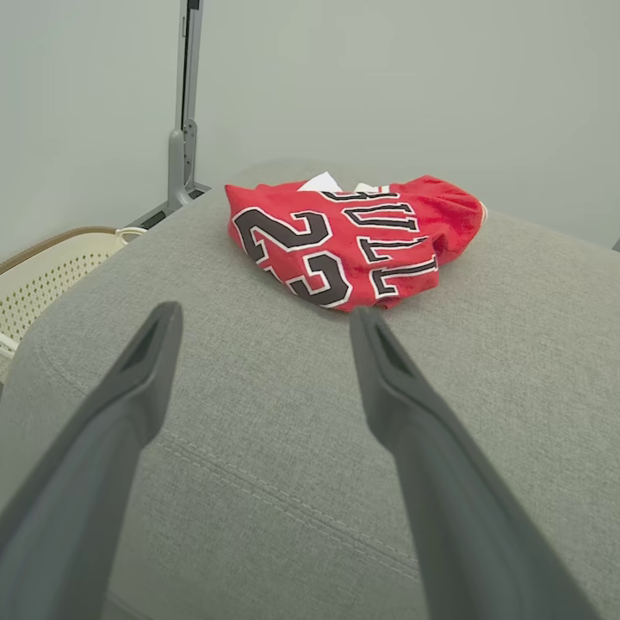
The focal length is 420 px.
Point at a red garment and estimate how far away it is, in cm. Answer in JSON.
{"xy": [354, 246], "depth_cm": 30.9}
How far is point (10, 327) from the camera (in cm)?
62.1
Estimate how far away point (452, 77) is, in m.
0.785
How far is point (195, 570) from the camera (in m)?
0.256
